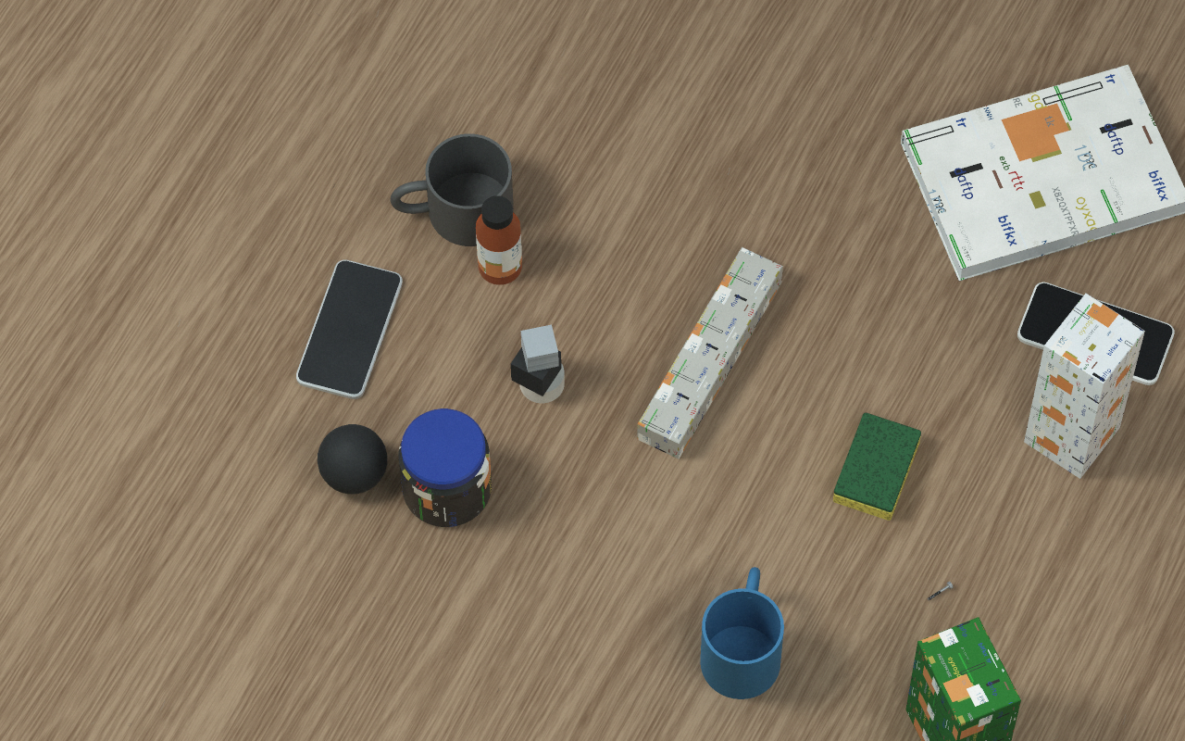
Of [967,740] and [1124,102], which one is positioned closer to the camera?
[967,740]

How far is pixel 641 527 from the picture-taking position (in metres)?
3.767

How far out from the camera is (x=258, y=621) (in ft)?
12.223

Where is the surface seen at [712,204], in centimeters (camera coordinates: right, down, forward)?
(11.9, -16.5, 392.6)

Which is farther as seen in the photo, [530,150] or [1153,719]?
[530,150]

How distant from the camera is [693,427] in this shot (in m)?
3.798

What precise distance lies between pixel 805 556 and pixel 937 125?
1.569 feet

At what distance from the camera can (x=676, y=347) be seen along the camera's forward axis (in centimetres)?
385.4

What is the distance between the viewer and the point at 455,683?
3.696 metres

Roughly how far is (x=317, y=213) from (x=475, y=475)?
375 millimetres

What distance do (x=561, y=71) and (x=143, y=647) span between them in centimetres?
73.9

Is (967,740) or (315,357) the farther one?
(315,357)

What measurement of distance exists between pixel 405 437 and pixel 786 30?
2.078 feet

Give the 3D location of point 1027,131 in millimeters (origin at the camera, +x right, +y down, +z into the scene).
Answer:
(432, -238, 3932)

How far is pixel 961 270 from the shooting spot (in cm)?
387.1

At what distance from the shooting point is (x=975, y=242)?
152.58 inches

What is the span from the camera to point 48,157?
12.971 ft
